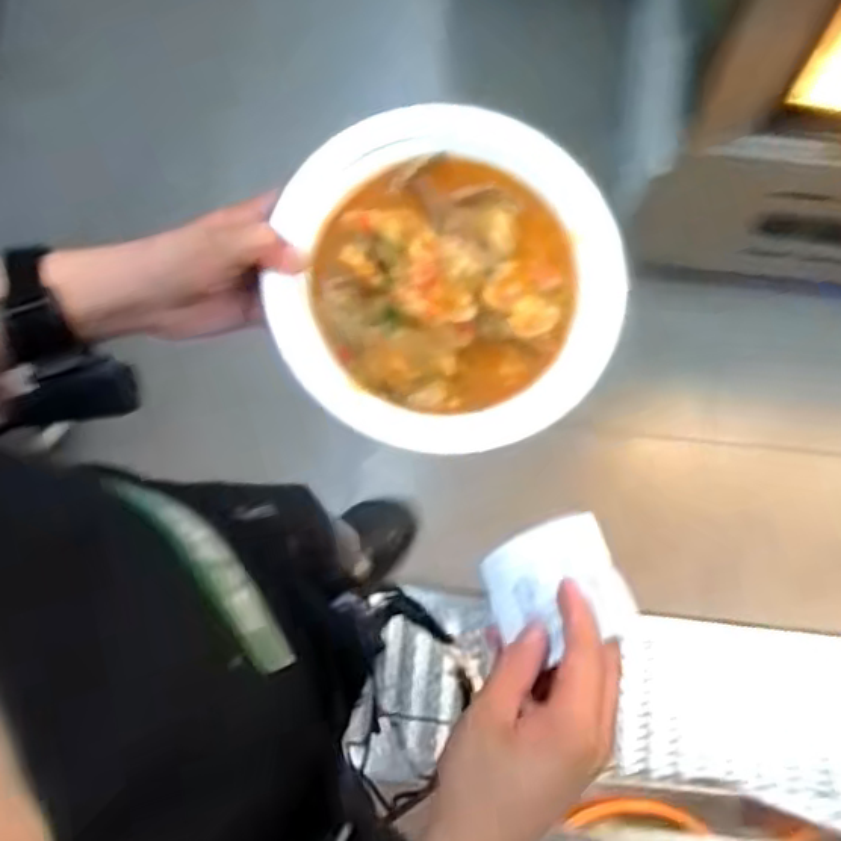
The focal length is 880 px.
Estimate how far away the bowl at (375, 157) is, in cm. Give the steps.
Edge pixels: (261, 278), (629, 278)
Actual size ≈ 20.9 cm
Size in the image = 629 − 261 = 368 px
Distance from the camera = focal length × actual size ÷ size in the image = 880 × 20.9 ÷ 368 = 50.0 cm
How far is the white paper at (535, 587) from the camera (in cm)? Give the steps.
Edge pixels: (495, 622), (620, 572)
Actual size ≈ 7.1 cm
Size in the image = √((620 − 495)² + (622 − 572)²) = 135 px
Distance from the camera = focal length × actual size ÷ size in the image = 880 × 7.1 ÷ 135 = 46.3 cm
